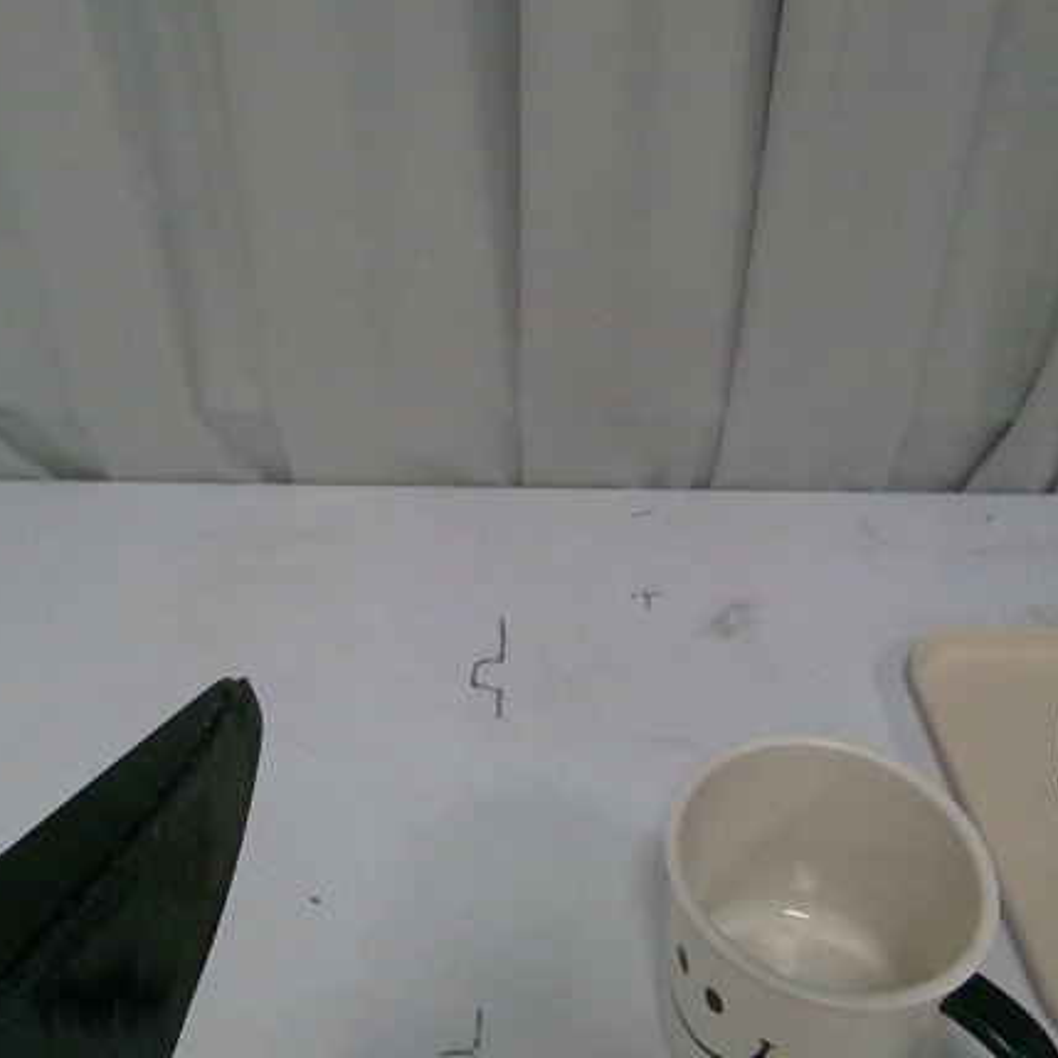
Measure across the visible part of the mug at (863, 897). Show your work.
Actual size ≈ 9.0 cm
Edges: (669, 897), (995, 897)
Size in pixels = 995 - 669 = 326 px
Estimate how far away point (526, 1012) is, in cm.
33.1
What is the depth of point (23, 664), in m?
0.48
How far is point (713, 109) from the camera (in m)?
0.46
